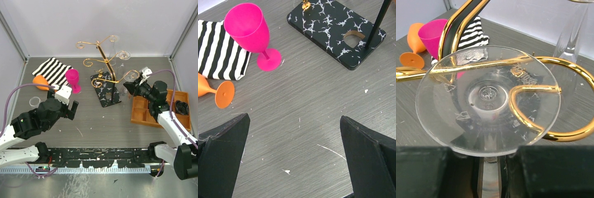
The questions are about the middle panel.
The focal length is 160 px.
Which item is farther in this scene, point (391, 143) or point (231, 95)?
point (231, 95)

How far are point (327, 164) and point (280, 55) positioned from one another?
0.322 metres

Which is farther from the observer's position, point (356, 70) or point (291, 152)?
point (356, 70)

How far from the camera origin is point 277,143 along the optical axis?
40.7cm

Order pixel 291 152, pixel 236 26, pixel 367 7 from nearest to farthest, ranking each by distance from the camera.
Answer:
pixel 236 26 → pixel 291 152 → pixel 367 7

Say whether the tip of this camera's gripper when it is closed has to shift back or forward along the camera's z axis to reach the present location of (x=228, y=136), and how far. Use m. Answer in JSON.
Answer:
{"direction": "back", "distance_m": 0.046}

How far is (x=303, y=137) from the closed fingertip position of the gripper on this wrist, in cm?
26.4

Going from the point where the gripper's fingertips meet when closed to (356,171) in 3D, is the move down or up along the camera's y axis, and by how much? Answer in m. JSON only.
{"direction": "down", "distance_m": 0.032}

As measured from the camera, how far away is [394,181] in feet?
0.226

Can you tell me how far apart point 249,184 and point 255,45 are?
328 millimetres

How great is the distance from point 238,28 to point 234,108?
21.0 cm

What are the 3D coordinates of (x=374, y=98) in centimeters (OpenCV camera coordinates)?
(19.4, -0.1, 40.1)

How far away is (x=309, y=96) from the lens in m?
0.428

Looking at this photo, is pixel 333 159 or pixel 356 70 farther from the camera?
pixel 356 70

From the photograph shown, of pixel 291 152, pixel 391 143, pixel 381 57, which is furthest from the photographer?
pixel 381 57

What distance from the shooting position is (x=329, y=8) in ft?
1.546

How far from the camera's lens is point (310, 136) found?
0.400 m

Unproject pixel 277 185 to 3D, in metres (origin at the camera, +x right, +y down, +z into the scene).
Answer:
(-0.046, 0.206, 0.380)

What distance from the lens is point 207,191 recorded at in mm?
81

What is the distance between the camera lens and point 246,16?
356 millimetres

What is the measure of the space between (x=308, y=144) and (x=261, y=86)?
20.4cm

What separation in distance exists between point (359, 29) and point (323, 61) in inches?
5.10

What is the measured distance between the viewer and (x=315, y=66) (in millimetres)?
448

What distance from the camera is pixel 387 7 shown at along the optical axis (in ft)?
0.955

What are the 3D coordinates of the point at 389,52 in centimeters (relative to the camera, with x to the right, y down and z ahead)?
(24.6, -12.4, 42.7)

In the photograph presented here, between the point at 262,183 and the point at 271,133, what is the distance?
0.395 feet

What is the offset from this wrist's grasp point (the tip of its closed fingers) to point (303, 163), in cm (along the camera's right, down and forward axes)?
(1.8, 13.7, 23.6)
